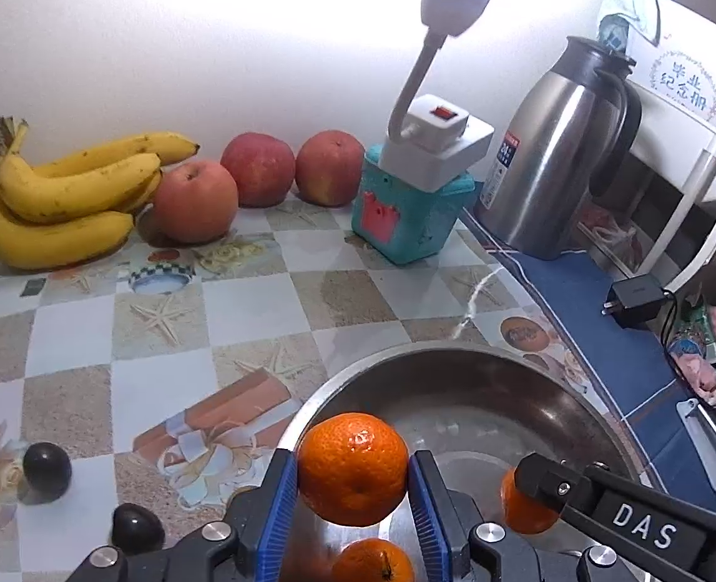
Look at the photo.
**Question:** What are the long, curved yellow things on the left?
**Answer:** Bananas

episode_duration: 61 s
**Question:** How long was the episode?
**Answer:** 61 s

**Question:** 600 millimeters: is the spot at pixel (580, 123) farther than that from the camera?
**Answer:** no

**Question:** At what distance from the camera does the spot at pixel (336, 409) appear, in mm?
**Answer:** 187

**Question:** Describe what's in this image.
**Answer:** A gripper holds a small orange citrus fruit over a metal basin on a patterned tabletop, with bananas, reddish fruit, a teal container and a steel jug behind it.

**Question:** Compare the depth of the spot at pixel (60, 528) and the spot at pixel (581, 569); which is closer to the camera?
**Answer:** spot at pixel (581, 569)

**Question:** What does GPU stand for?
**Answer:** Graphics processing unit

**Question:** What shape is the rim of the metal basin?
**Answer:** Round

